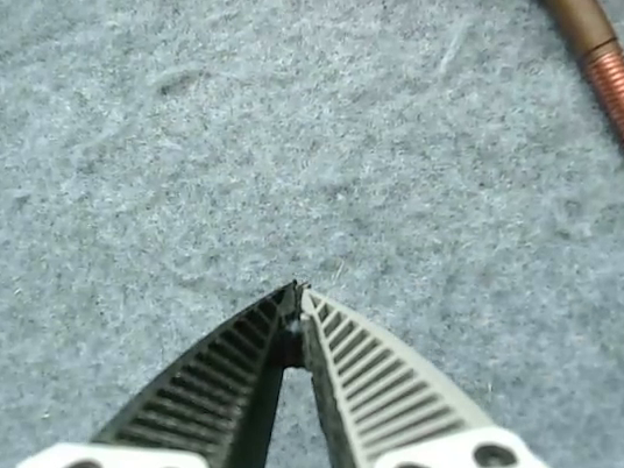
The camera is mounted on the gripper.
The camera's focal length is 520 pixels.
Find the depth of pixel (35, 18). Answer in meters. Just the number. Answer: 0.184
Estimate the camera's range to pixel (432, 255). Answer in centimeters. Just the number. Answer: 13.7
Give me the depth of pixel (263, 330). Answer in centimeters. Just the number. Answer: 11.4
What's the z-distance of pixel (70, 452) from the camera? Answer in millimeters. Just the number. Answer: 78
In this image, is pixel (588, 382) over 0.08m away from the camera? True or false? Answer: true
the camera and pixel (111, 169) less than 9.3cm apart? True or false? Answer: false
